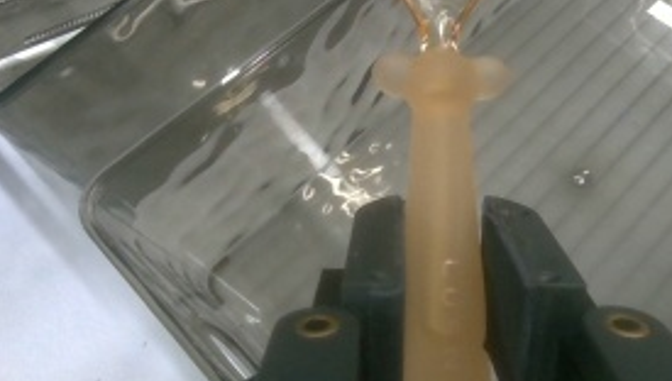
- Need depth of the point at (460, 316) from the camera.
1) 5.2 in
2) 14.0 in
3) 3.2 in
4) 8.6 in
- 3) 3.2 in
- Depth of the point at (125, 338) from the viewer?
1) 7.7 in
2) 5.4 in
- 1) 7.7 in
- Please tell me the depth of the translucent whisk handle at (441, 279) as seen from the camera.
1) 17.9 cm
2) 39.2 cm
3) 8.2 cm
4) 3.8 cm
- 3) 8.2 cm
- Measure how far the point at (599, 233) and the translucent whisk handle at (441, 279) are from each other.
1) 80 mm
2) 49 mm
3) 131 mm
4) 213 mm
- 3) 131 mm
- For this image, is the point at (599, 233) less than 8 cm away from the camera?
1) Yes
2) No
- 2) No
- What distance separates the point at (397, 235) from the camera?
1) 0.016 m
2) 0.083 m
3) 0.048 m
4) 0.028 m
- 2) 0.083 m
